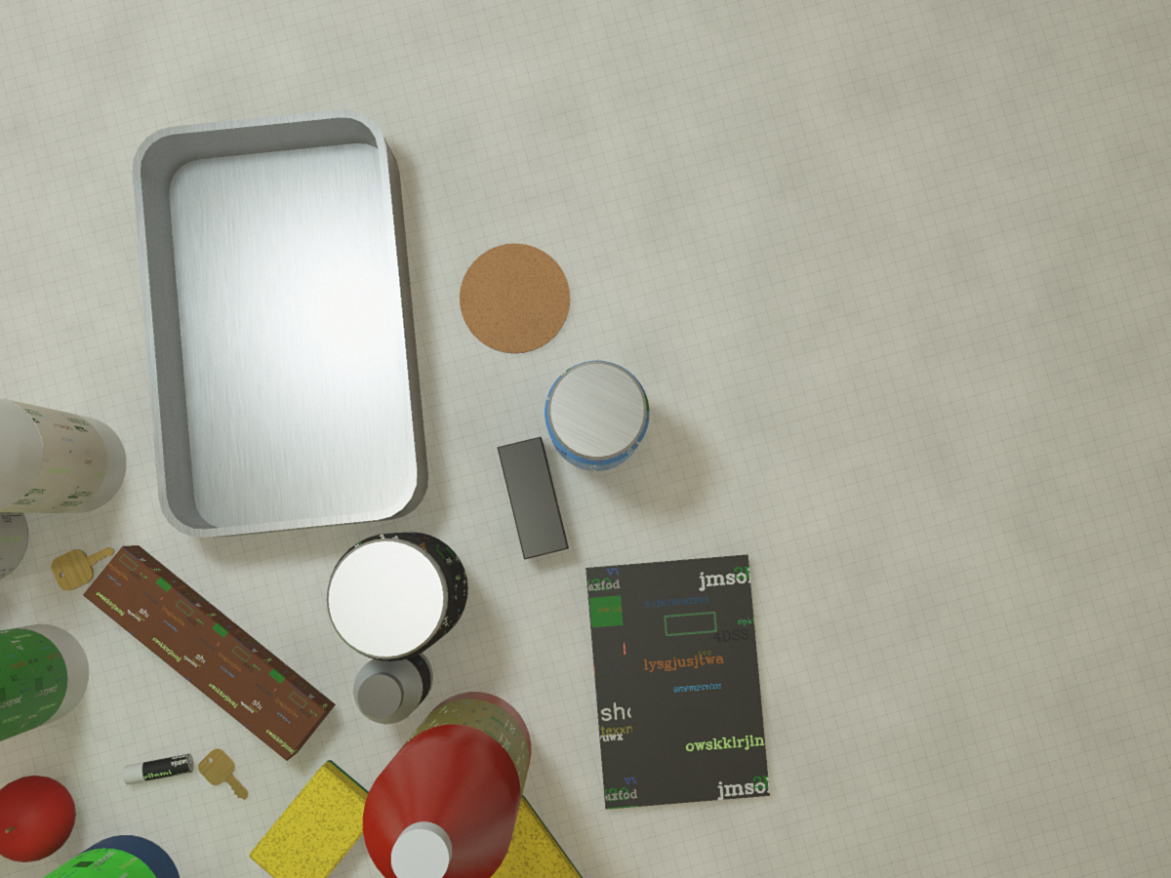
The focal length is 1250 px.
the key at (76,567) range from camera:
97 cm
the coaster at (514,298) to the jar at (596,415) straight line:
17 cm
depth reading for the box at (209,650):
93 cm
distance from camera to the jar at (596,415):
85 cm
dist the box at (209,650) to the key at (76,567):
13 cm
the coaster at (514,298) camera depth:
98 cm
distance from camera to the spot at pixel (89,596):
93 cm
